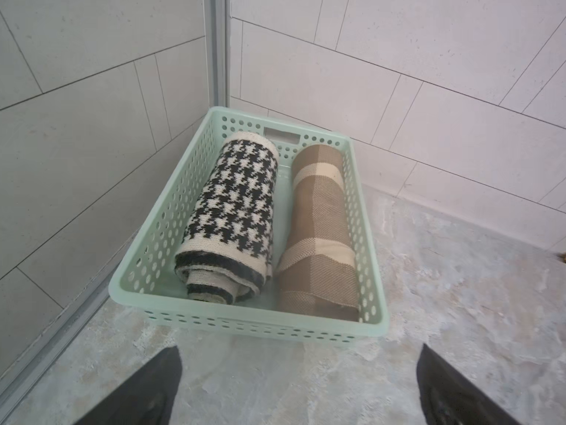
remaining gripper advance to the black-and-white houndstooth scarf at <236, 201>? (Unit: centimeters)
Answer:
22.4
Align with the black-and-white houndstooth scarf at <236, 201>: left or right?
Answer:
left
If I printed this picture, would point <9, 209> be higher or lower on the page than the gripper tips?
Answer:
higher
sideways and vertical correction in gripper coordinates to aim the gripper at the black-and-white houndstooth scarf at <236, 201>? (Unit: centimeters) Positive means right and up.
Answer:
-8.2, -4.3
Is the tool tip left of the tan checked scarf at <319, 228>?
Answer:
yes
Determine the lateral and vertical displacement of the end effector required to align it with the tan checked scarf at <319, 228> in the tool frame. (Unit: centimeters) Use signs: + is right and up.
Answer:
2.4, -7.3
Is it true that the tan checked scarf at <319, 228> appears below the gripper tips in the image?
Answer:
no
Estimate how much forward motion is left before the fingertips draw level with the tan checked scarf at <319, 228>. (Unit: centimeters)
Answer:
21.2
